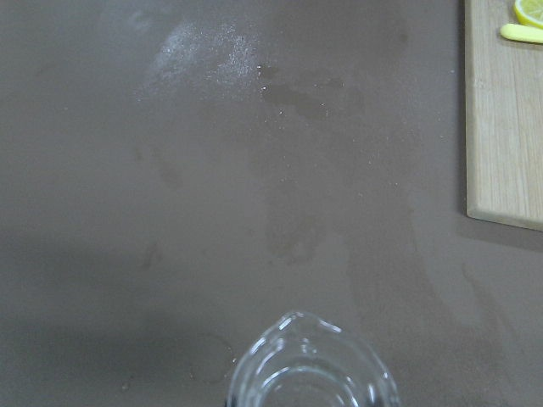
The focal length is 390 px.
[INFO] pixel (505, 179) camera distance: 13.2 in
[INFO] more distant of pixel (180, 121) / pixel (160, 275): pixel (180, 121)
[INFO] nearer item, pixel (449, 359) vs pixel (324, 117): pixel (449, 359)
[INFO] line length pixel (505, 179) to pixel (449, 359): 6.3 in
